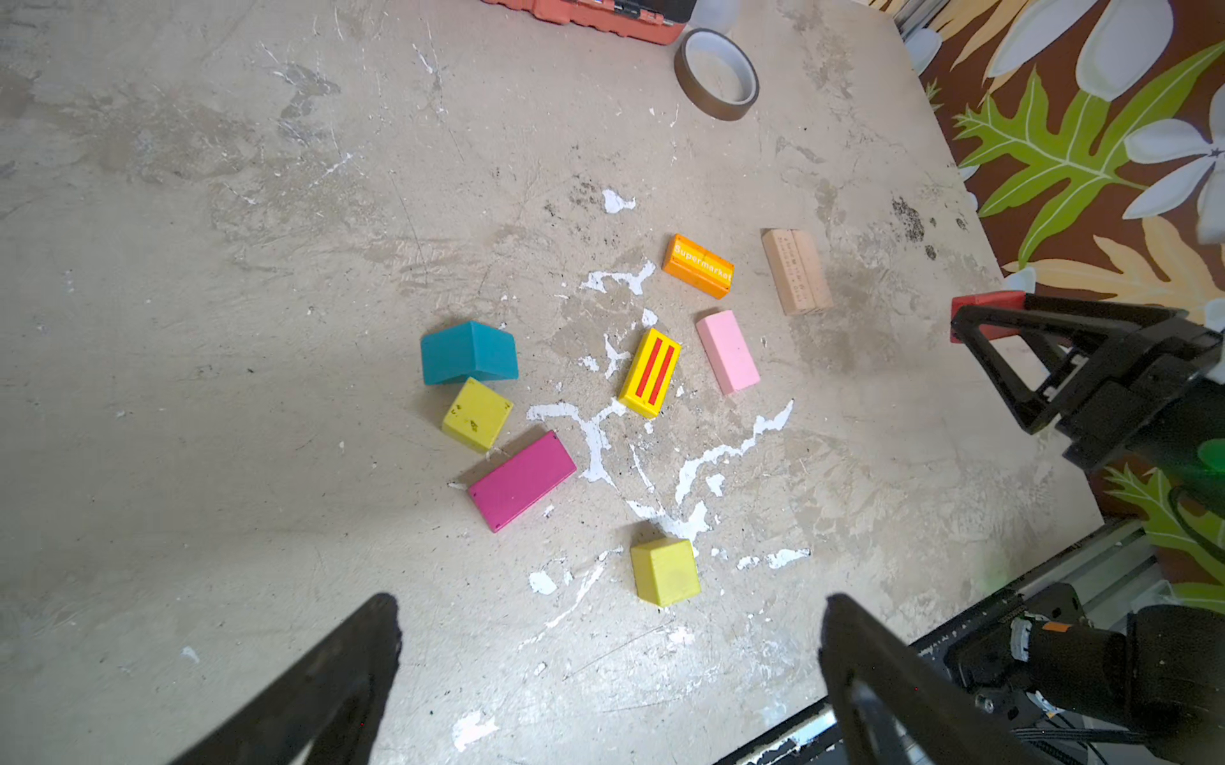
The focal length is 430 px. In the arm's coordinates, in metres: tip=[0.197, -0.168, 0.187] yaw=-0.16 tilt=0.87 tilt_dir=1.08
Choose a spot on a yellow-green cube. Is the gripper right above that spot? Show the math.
Yellow-green cube: pixel (474, 421)
Where the gripper would land: (494, 572)
Error right in the picture: about -0.021 m
Error up in the picture: about 0.077 m
Picture right, in the arm's axes = (cos(yaw), sin(yaw)) = (cos(-0.16), sin(-0.16)) = (0.987, -0.159)
Picture up, in the arm's axes = (-sin(yaw), cos(yaw)) = (0.159, 0.987)
Move = error right * picture right + error up * picture up = -0.021 * (0.987, -0.159) + 0.077 * (0.159, 0.987) = (-0.008, 0.079) m
Target = tip + move = (0.197, -0.168) + (-0.008, 0.079) = (0.189, -0.089) m
Distance to move = sqrt((-0.008)^2 + 0.079^2) = 0.079 m
Lined up (within 0.02 m)? 0.079 >= 0.02, so no
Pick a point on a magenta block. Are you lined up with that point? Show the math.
Magenta block: pixel (538, 468)
Where the gripper would land: (494, 572)
Error right in the picture: about 0.019 m
Error up in the picture: about 0.056 m
Picture right, in the arm's axes = (cos(yaw), sin(yaw)) = (cos(-0.16), sin(-0.16)) = (0.987, -0.159)
Picture up, in the arm's axes = (-sin(yaw), cos(yaw)) = (0.159, 0.987)
Move = error right * picture right + error up * picture up = 0.019 * (0.987, -0.159) + 0.056 * (0.159, 0.987) = (0.028, 0.052) m
Target = tip + move = (0.197, -0.168) + (0.028, 0.052) = (0.225, -0.116) m
Distance to move = sqrt(0.028^2 + 0.052^2) = 0.059 m
Lined up (within 0.02 m)? 0.059 >= 0.02, so no
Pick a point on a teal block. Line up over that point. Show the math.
Teal block: pixel (466, 352)
Where the gripper would land: (494, 572)
Error right in the picture: about -0.030 m
Error up in the picture: about 0.116 m
Picture right, in the arm's axes = (cos(yaw), sin(yaw)) = (cos(-0.16), sin(-0.16)) = (0.987, -0.159)
Picture up, in the arm's axes = (-sin(yaw), cos(yaw)) = (0.159, 0.987)
Move = error right * picture right + error up * picture up = -0.030 * (0.987, -0.159) + 0.116 * (0.159, 0.987) = (-0.011, 0.119) m
Target = tip + move = (0.197, -0.168) + (-0.011, 0.119) = (0.186, -0.049) m
Distance to move = sqrt((-0.011)^2 + 0.119^2) = 0.120 m
Lined up to begin with (within 0.02 m)? 0.120 >= 0.02, so no
